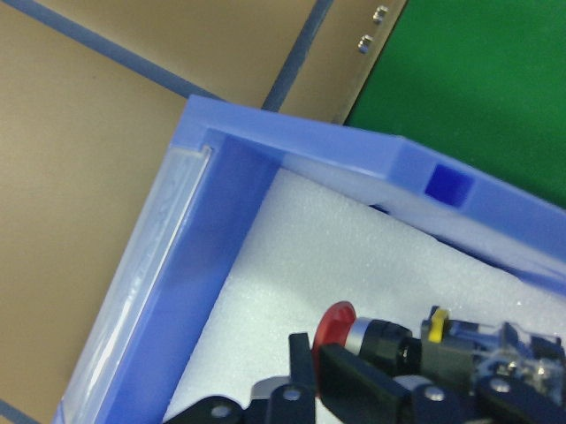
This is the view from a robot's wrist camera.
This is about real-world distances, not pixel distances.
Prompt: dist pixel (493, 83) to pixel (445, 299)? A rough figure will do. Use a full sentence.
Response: The segment joining pixel (493, 83) and pixel (445, 299) has a length of 11 cm.

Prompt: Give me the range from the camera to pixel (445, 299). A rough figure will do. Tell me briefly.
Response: Pixel (445, 299) sits 21 cm from the camera.

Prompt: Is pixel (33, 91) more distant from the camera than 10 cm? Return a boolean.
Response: true

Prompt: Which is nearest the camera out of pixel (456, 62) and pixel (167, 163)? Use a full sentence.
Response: Of the two, pixel (456, 62) and pixel (167, 163), the one nearest the camera is pixel (456, 62).

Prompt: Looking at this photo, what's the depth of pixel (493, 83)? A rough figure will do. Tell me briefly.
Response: The distance from the camera to pixel (493, 83) is 17 cm.

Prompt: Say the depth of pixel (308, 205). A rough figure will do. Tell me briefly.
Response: Pixel (308, 205) has a depth from the camera of 22 cm.

